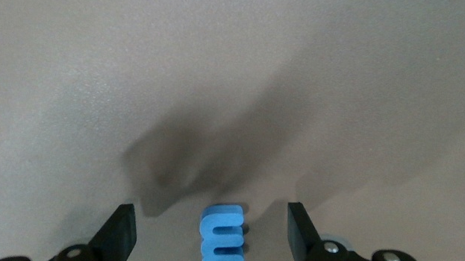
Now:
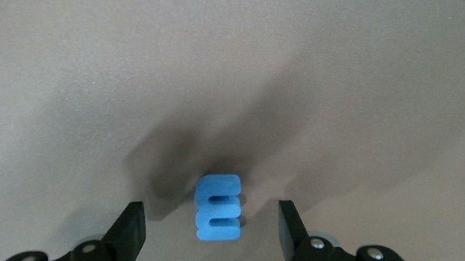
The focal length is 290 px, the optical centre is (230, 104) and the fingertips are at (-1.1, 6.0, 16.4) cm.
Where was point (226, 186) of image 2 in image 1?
[230, 218]
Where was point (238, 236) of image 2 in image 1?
out of view
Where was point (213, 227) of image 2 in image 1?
[217, 256]
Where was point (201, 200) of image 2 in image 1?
[206, 230]
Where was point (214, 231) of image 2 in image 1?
[219, 259]
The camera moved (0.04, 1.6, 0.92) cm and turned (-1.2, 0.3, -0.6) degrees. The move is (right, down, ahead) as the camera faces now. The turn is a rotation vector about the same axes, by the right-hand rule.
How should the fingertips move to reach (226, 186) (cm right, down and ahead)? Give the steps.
Same point in image 1: (230, 218)
Lens distortion: small
Corrected for the turn = (230, 218) rotated by (1.2, -0.3, 0.6) degrees = (227, 211)
Shift in y = 211 − 186 = 25 px
Pixels from centre = 211 − 104 = 107 px
Depth = (focal length × move down − pixels from centre × move ahead) ÷ shift = (290 × 1.6 − 107 × 0.92) ÷ 25 = (464 − 98.44) ÷ 25 = 365.56 ÷ 25 = 14.6 cm
Right of the camera = (x − centre x) × depth ÷ focal length = (226 − 230) × 14.6 ÷ 290 = -0.2 cm
Down from the camera = (y − centre y) × depth ÷ focal length = (186 − 104) × 14.6 ÷ 290 = 4.1 cm
Offset = (right, down, depth) − fingertips = (-0.2, 4.1, 14.6) − (-1.1, 6.0, 16.4) = (0.9, -1.9, -1.8) cm
Would closing now pinch that exact spot? no
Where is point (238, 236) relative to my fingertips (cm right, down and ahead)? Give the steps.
Same point in image 1: out of view, so can't triangulate
Depth ≈ 15.2 cm
Right of the camera = (x − centre x) × depth ÷ focal length = (238 − 230) × 15.2 ÷ 290 = 0.4 cm
Down from the camera = (y − centre y) × depth ÷ focal length = (236 − 104) × 15.2 ÷ 290 = 6.9 cm
Offset = (right, down, depth) − fingertips = (0.4, 6.9, 15.2) − (-1.1, 6.0, 16.4) = (1.5, 0.9, -1.2) cm
Would closing now pinch that exact spot? yes
